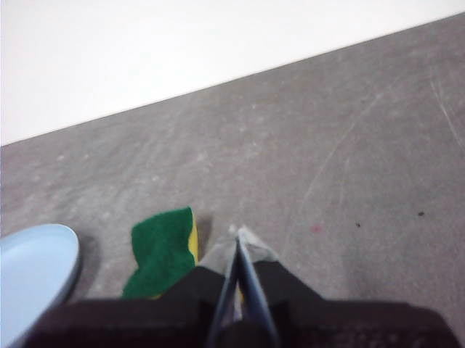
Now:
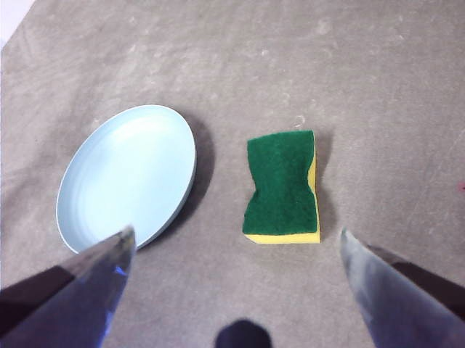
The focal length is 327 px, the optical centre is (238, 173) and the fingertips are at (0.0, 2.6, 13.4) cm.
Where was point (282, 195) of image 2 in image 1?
[162, 259]
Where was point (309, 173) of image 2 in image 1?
[190, 240]
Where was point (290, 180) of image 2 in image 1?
[171, 246]
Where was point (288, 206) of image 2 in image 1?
[167, 266]
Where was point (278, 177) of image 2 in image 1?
[159, 246]
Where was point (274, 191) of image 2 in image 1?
[154, 258]
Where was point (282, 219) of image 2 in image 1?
[161, 276]
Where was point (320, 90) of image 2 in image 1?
[201, 192]
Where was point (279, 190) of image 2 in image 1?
[159, 255]
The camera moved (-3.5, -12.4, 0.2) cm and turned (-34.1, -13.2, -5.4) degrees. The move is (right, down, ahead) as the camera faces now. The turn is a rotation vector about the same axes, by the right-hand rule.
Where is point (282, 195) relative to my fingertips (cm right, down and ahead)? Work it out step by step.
In image 1: (162, 259)
Lens distortion: small
Corrected for the turn = (162, 259) rotated by (34.1, 13.2, 5.4) degrees = (242, 54)
Shift in y = 54 - 195 = -141 px
Pixels from centre = 54 - 173 = -119 px
Depth = (focal length × move down - pixels from centre × move ahead) / shift = (327 × (-12.4) - (-119) × 0.2) / (-141) = (-4054.8 - (-23.8)) / (-141) = -4031 / (-141) = 28.6 cm
Right of the camera = (x - centre x) × depth / focal length = (282 - 238) × 28.6 / 327 = 3.8 cm
Down from the camera = (y - centre y) × depth / focal length = (195 - 173) × 28.6 / 327 = 1.9 cm
Offset = (right, down, depth) - fingertips = (3.8, 1.9, 28.6) - (0.0, 2.6, 13.4) = (3.8, -0.7, 15.2) cm
If I closed now, would that point be between the fingertips? no
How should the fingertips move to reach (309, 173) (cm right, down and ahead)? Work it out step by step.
In image 1: (190, 240)
Lens distortion: small
Corrected for the turn = (190, 240) rotated by (34.1, 13.2, 5.4) degrees = (271, 36)
Shift in y = 36 - 173 = -137 px
Pixels from centre = 36 - 173 = -137 px
Depth = (focal length × move down - pixels from centre × move ahead) / shift = (327 × (-12.4) - (-137) × 0.2) / (-137) = (-4054.8 - (-27.4)) / (-137) = -4027.4 / (-137) = 29.4 cm
Right of the camera = (x - centre x) × depth / focal length = (309 - 238) × 29.4 / 327 = 6.4 cm
Down from the camera = (y - centre y) × depth / focal length = (173 - 173) × 29.4 / 327 = 0.0 cm
Offset = (right, down, depth) - fingertips = (6.4, 0.0, 29.4) - (0.0, 2.6, 13.4) = (6.4, -2.6, 16.0) cm
If I closed now, would that point be between the fingertips? no
